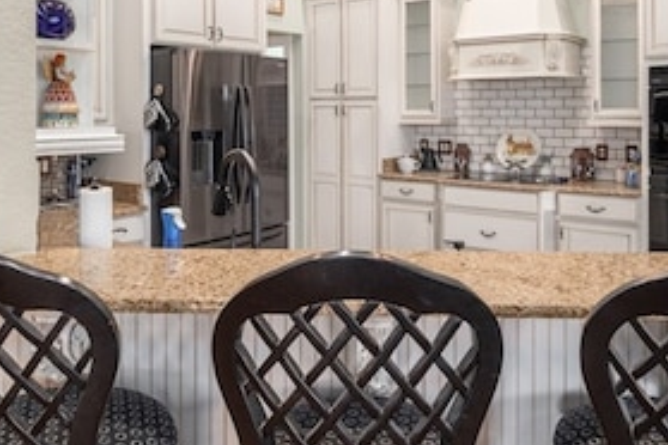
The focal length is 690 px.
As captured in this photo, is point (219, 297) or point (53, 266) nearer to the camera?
point (219, 297)

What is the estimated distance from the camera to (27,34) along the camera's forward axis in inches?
71.9

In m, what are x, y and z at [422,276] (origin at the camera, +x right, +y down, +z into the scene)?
(0.13, 0.07, 1.03)

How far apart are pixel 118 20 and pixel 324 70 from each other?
1890 mm

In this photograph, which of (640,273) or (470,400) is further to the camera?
(640,273)

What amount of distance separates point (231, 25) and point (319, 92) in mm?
1255

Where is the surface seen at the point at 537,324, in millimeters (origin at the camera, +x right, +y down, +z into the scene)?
(461, 220, 1613)

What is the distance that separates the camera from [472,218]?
4609 millimetres

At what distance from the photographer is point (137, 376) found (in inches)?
67.8

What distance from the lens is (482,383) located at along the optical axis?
1.11 metres

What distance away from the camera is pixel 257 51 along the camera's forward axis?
4.33 m

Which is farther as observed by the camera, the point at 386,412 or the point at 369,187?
the point at 369,187

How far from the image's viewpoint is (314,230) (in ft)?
17.8

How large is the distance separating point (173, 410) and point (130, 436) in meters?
0.34

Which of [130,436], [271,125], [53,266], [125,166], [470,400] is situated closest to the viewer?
[470,400]

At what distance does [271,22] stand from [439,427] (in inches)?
165

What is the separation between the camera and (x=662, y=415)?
111 cm

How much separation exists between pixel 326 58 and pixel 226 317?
427cm

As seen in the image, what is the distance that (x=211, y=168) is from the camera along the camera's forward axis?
3.94 m

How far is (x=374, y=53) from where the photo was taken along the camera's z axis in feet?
16.2

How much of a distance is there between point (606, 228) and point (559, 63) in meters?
1.10

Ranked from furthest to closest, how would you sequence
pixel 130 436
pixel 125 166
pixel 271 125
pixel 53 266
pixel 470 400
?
pixel 271 125
pixel 125 166
pixel 53 266
pixel 130 436
pixel 470 400

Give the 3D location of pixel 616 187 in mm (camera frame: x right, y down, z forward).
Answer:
(1751, -233, 4269)
